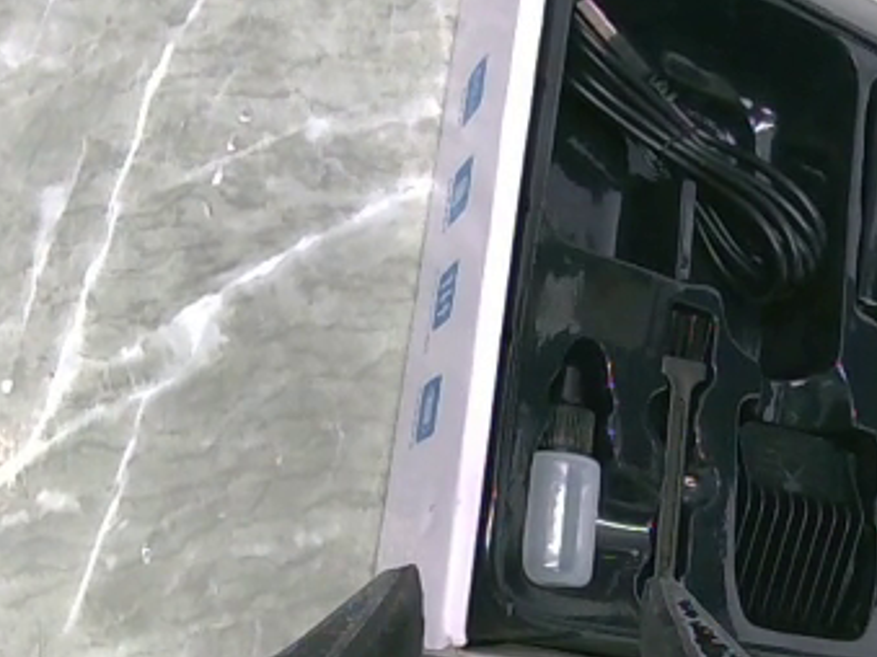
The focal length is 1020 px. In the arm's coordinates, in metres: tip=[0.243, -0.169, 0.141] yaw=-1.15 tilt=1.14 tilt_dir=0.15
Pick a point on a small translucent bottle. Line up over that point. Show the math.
Small translucent bottle: pixel (565, 477)
Where the gripper would land: (298, 625)
Gap right in the image ≈ 0.047 m
Gap up in the image ≈ 0.035 m
Image right, in the arm's axes = (cos(yaw), sin(yaw)) = (cos(-1.15), sin(-1.15)) = (0.408, -0.913)
Image up, in the arm's axes = (-sin(yaw), cos(yaw)) = (0.913, 0.408)
Move = gap right * image right + gap up * image up = 0.047 * (0.408, -0.913) + 0.035 * (0.913, 0.408) = (0.051, -0.029) m
Target = tip + move = (0.243, -0.169) + (0.051, -0.029) = (0.294, -0.198) m
Length of the move = sqrt(0.051^2 + (-0.029)^2) = 0.059 m
Lined up to begin with (within 0.02 m)? 0.059 >= 0.02, so no
